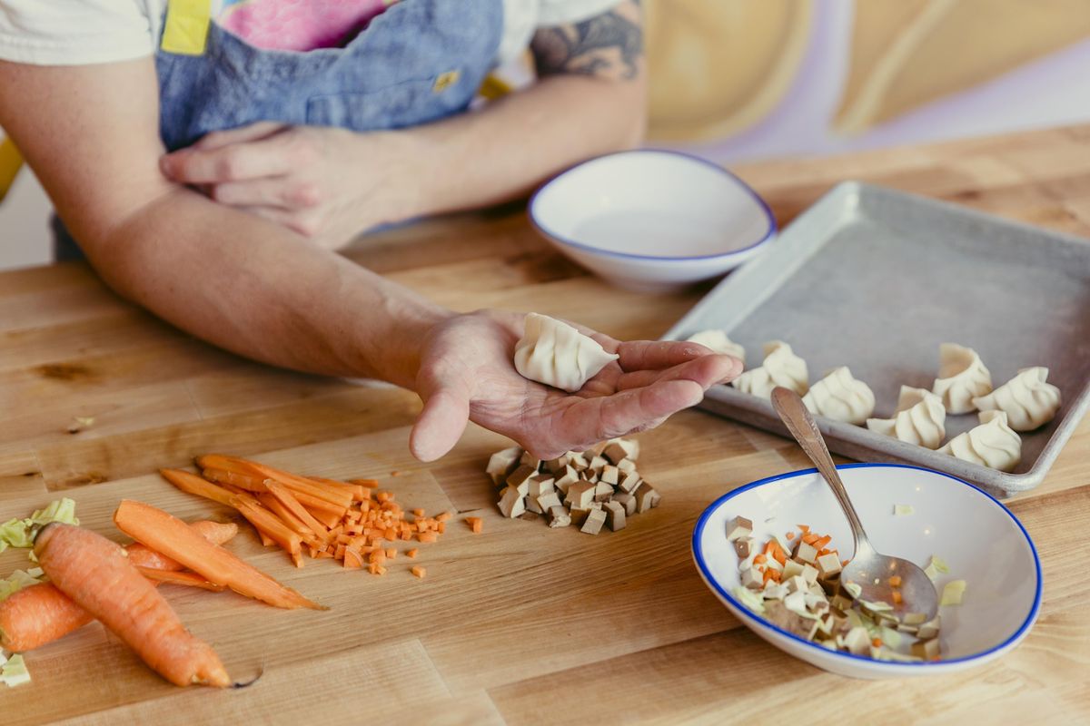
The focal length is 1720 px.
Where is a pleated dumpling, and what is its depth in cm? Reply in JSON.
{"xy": [558, 354], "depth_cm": 96.1}
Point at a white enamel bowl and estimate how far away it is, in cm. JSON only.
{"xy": [911, 535], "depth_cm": 92.7}
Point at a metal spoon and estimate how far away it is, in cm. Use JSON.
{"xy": [866, 554], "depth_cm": 90.8}
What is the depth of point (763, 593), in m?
0.880
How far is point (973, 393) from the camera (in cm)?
106.0
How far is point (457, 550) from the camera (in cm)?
94.8
